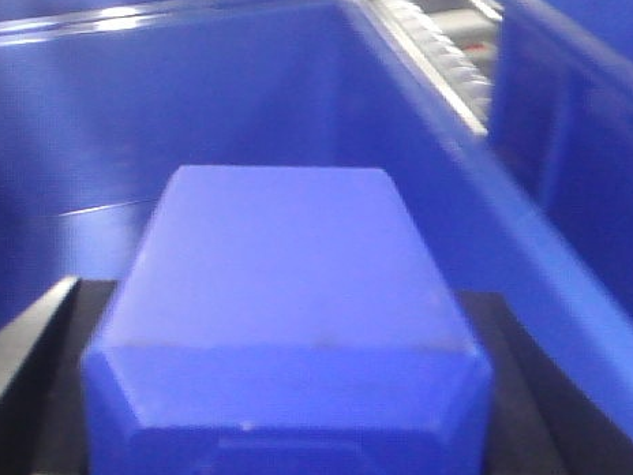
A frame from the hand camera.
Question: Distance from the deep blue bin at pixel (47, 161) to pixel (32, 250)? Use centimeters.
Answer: 7.5 centimeters

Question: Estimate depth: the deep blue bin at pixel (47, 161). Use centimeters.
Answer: 54.6 centimeters

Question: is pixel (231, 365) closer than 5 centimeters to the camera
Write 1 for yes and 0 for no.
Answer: 0

